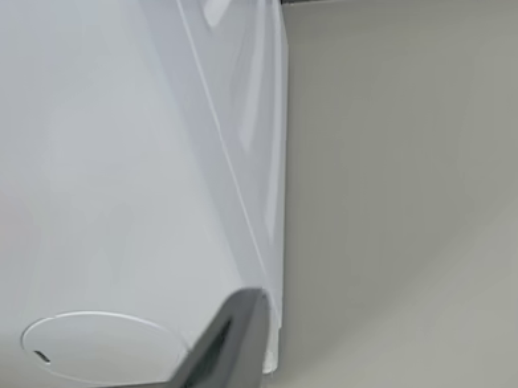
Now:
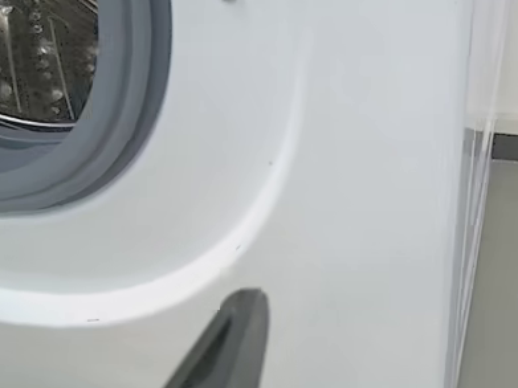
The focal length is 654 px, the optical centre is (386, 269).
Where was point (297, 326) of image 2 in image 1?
[20, 175]
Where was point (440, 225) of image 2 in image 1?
out of view
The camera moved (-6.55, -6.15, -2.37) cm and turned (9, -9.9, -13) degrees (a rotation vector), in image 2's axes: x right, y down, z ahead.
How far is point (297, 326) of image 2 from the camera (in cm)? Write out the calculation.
In image 1: (20, 175)
Lens distortion: small
Without the rotation = (20, 175) rotated by (-9, 9.9, 13) degrees = (177, 220)
Disparity in x = 177 − 297 = -120 px
Pixels from centre = 177 − 386 = -209 px
Depth = (focal length × move right − pixels from centre × move ahead) / disparity = (654 × (-6.55) − (-209) × (-2.37)) / (-120) = (-4283.7 − 495.33) / (-120) = -4779.03 / (-120) = 39.8 cm
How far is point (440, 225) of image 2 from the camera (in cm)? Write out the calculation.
In image 1: out of view, so can't triangulate
Estimated depth ≈ 31.4 cm
